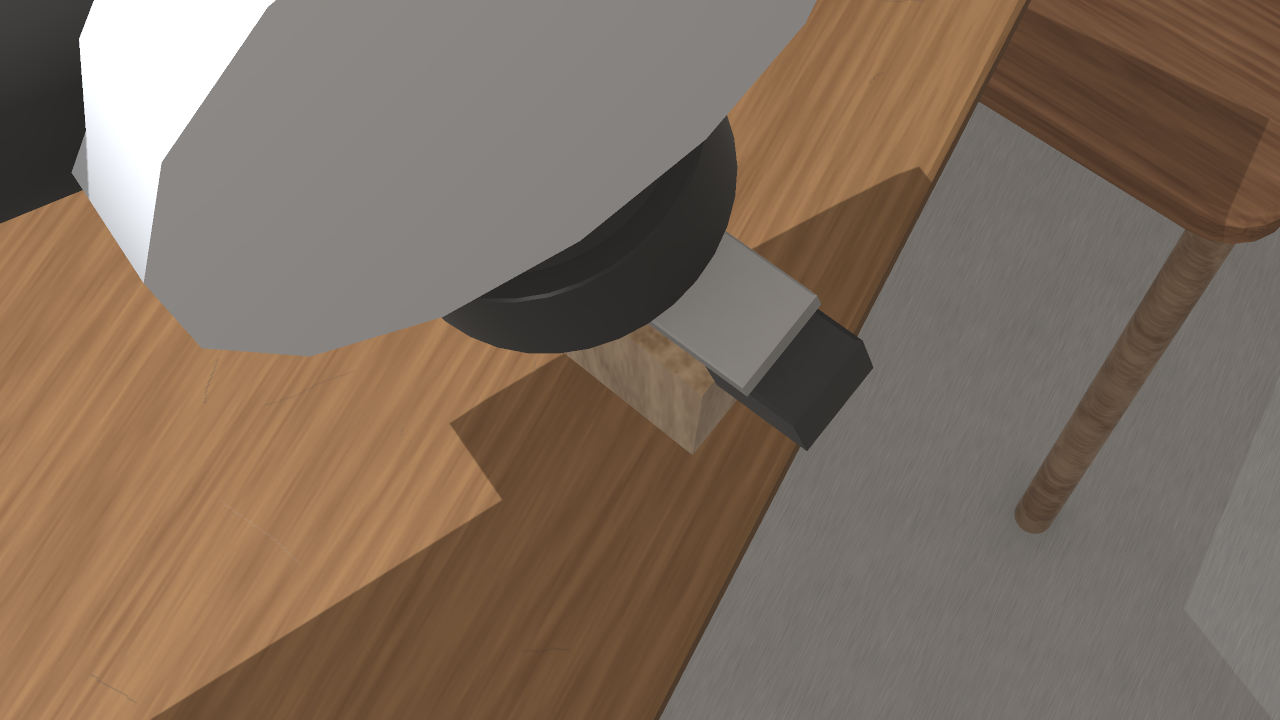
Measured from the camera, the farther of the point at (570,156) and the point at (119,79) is the point at (570,156).
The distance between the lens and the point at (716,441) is 636 mm.
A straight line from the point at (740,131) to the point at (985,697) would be 974 mm long.
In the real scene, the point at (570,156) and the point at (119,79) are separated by 72 mm, point to point.
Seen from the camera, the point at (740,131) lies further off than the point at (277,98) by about 439 mm.
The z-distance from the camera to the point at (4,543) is 605 mm.
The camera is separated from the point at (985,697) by 1583 mm.
